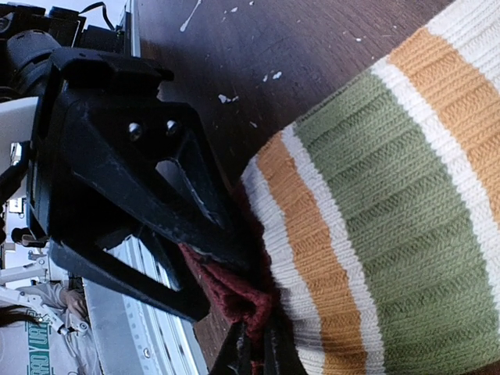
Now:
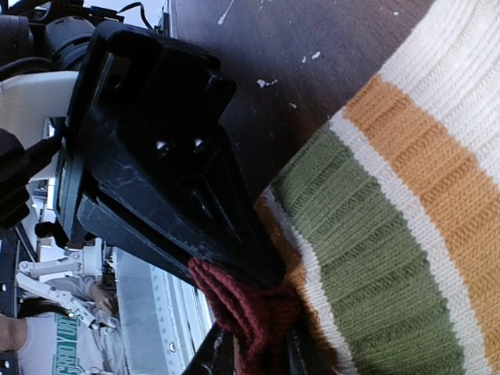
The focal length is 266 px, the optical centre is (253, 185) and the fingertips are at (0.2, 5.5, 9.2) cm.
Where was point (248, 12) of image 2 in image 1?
[210, 21]
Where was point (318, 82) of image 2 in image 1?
[278, 103]
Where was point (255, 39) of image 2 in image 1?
[217, 51]
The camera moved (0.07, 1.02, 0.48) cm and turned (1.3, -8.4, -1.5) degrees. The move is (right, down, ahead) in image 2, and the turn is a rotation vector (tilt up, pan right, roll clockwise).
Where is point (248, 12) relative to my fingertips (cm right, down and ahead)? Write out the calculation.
Match in image 1: (210, 21)
Lens distortion: too large to triangulate
Depth by eye ≈ 15.0 cm
Right of the camera ≈ -0.4 cm
Down from the camera ≈ -11.5 cm
Offset = (right, down, depth) − fingertips = (-0.4, -11.5, 15.0) − (0.2, 5.5, 9.2) = (-0.6, -17.0, 5.8) cm
Between the fingers? no
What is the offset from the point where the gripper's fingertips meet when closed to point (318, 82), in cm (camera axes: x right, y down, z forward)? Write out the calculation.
Match in image 1: (278, 103)
Lens distortion: too large to triangulate
Depth by eye ≈ 9.7 cm
Right of the camera ≈ 2.5 cm
Down from the camera ≈ -4.1 cm
Offset = (right, down, depth) − fingertips = (2.5, -4.1, 9.7) − (0.2, 5.5, 9.2) = (2.3, -9.6, 0.5) cm
Between the fingers? no
